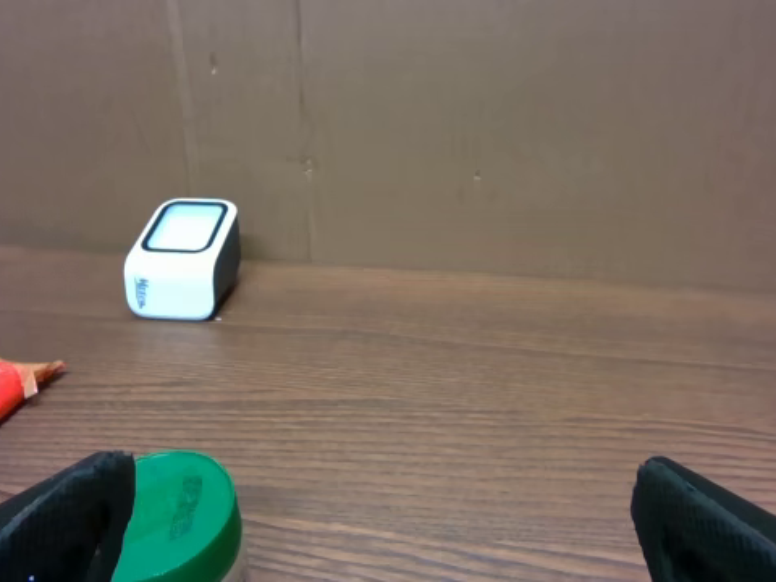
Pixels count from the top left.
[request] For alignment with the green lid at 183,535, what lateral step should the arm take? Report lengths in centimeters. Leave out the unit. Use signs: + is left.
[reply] +7.7
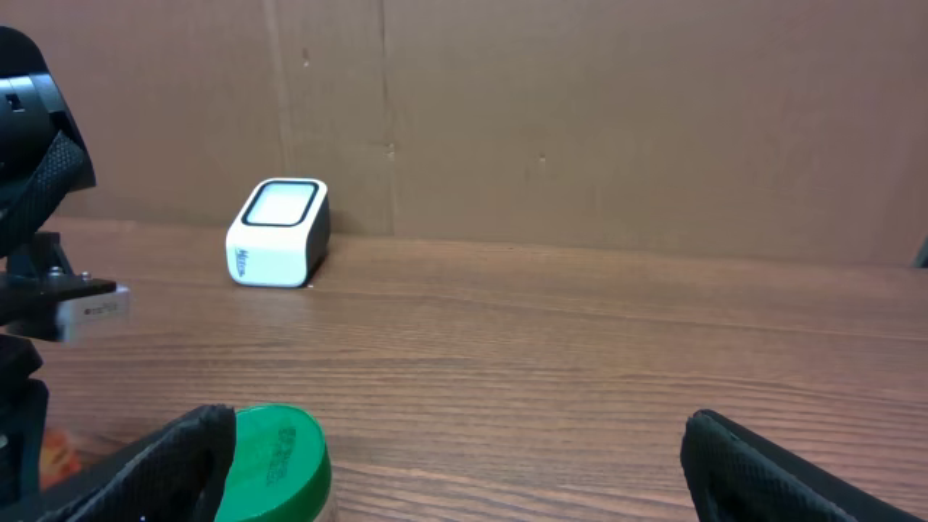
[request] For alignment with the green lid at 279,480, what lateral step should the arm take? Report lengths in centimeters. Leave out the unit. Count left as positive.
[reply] +6.8
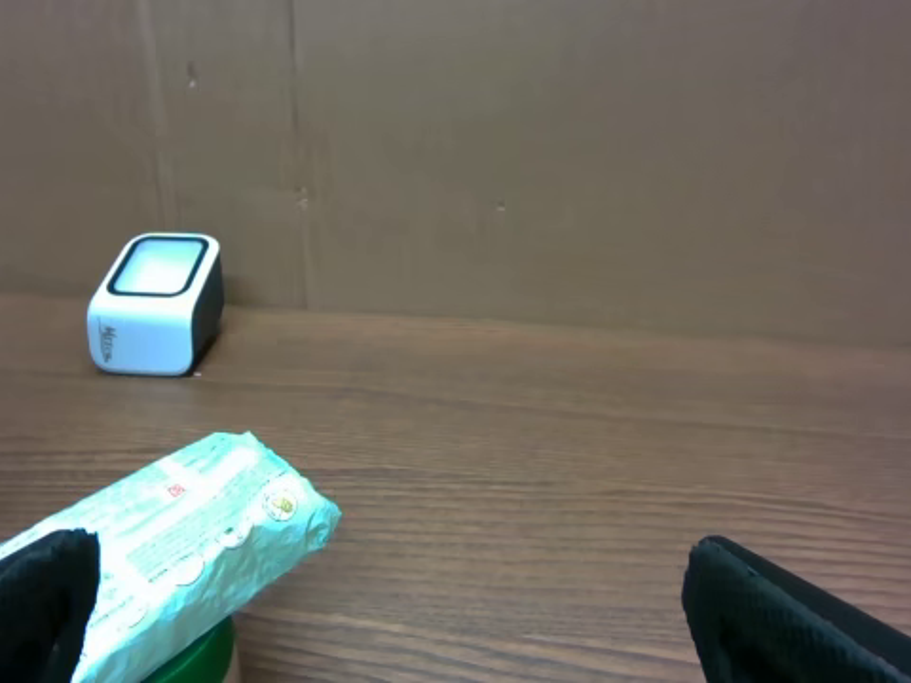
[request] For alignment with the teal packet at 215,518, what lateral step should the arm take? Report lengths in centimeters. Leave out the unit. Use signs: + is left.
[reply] +6.0
